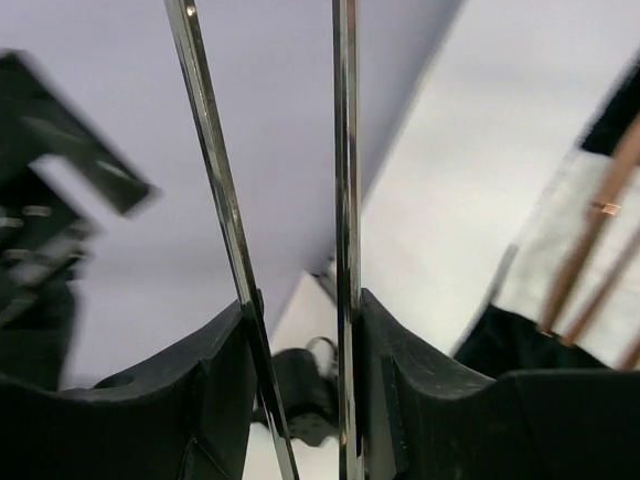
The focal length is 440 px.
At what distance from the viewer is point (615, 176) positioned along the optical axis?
0.33 metres

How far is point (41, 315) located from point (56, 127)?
15.8 cm

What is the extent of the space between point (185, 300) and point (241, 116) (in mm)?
301

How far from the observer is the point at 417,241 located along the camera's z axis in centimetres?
53.4

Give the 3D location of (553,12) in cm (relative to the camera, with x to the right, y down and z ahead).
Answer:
(24.4, -23.7, 45.0)

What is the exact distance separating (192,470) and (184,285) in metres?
0.64

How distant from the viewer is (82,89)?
0.54m

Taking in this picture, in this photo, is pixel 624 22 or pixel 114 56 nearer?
pixel 624 22

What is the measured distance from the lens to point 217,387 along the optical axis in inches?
3.39

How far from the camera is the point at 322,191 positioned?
698 mm

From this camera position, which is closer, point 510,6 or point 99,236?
point 510,6

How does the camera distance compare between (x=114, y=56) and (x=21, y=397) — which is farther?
(x=114, y=56)

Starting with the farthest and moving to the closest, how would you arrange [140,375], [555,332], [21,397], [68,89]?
[68,89], [555,332], [140,375], [21,397]

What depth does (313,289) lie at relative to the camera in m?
0.72

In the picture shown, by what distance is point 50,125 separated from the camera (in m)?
0.20

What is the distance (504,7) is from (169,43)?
1.358ft

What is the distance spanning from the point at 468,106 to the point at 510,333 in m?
0.28

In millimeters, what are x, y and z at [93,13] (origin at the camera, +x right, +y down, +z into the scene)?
(-267, -267, 513)

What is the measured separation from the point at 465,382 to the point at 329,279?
0.65m

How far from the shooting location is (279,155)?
65.3cm

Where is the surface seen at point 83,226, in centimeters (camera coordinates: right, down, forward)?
(-13.2, -0.7, 24.3)

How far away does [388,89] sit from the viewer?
669 millimetres

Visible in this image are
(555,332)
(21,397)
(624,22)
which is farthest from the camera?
(624,22)
